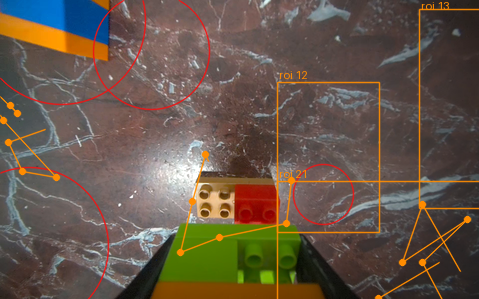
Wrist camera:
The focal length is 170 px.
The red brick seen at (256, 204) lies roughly 2.9 centimetres from the fingertips.
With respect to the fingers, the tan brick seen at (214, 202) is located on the left.
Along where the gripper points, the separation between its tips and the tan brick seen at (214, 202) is 4.3 centimetres.
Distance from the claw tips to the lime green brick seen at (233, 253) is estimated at 1.9 centimetres.
